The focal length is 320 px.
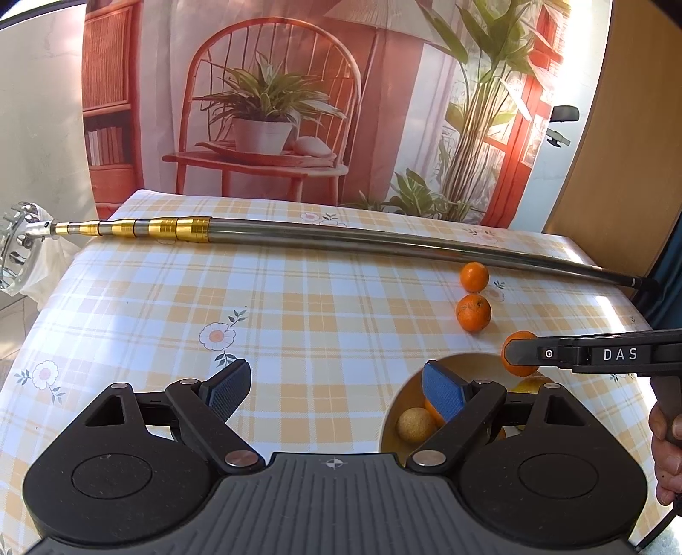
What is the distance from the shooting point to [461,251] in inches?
15.53

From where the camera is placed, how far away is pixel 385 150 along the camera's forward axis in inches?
28.22

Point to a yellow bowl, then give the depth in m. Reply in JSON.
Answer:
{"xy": [403, 395], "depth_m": 0.210}

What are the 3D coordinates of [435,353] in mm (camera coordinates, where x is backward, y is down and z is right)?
(-281, 60, 93)

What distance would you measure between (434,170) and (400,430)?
0.71 metres

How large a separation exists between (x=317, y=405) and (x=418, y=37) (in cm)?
73.1

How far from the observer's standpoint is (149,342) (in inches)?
9.29

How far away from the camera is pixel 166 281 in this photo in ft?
0.97

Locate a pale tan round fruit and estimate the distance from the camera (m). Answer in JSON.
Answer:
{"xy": [416, 424], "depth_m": 0.191}

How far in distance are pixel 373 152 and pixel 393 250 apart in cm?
44.1

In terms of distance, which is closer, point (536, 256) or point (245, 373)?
point (245, 373)

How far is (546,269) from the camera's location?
420mm

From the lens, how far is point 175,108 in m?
0.60

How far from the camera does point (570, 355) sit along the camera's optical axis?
0.15m

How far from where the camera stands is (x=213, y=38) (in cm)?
50.2

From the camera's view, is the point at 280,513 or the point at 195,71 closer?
the point at 280,513

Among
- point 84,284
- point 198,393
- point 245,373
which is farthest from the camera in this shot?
point 84,284

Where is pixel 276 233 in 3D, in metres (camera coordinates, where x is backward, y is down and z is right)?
(-0.358, -0.063, -0.067)

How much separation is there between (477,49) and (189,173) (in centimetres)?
77.1
